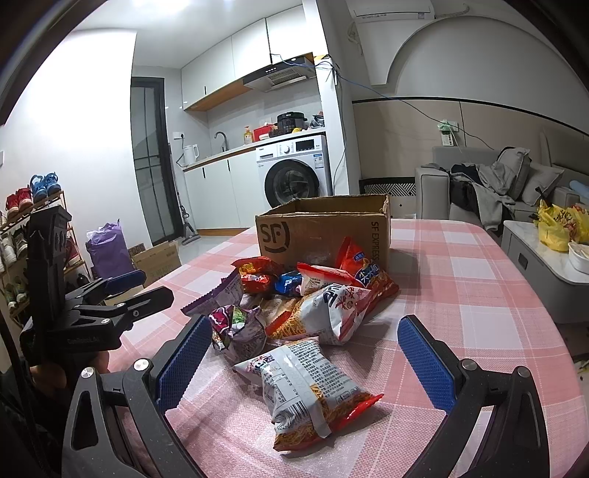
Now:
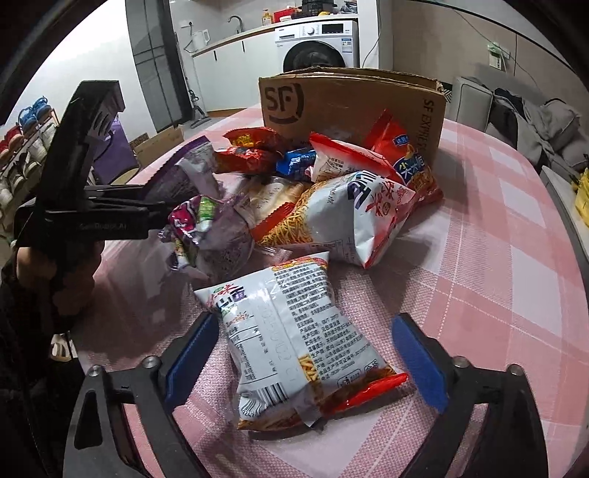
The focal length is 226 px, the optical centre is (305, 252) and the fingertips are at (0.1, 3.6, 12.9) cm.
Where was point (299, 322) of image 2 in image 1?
[307, 368]
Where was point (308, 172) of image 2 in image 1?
[298, 289]
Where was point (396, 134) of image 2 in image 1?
[355, 253]
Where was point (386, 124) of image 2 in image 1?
[347, 247]
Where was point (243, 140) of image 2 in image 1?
[247, 267]
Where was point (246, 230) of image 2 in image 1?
[262, 330]
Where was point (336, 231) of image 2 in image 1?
[320, 323]
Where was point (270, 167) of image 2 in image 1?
[270, 287]
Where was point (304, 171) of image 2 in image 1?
[295, 289]
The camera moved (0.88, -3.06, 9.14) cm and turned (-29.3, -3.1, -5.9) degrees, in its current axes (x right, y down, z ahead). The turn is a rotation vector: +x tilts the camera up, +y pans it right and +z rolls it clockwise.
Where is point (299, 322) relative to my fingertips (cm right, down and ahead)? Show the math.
Same point in image 1: (307, 368)
Lens distortion: too large to triangulate
Estimated depth ~ 9.9 cm
Right of the camera ~ -0.2 cm
Down from the camera ~ 3.2 cm
Offset = (right, down, depth) - fingertips = (-0.2, 3.2, 9.9) - (0.1, 3.6, 12.9) = (-0.3, -0.4, -3.0) cm
Between the fingers? maybe
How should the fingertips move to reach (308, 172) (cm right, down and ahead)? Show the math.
Same point in image 1: (298, 289)
Lens distortion: small
Corrected for the turn = (298, 289) rotated by (29.3, 3.1, 5.9) degrees = (313, 170)
Disparity in x = 313 - 308 = 5 px, too small to triangulate
Estimated depth ~ 21.3 cm
Right of the camera ~ 0.3 cm
Down from the camera ~ -7.9 cm
Offset = (right, down, depth) - fingertips = (0.3, -7.9, 21.3) - (0.1, 3.6, 12.9) = (0.2, -11.5, 8.4) cm
Between the fingers? no
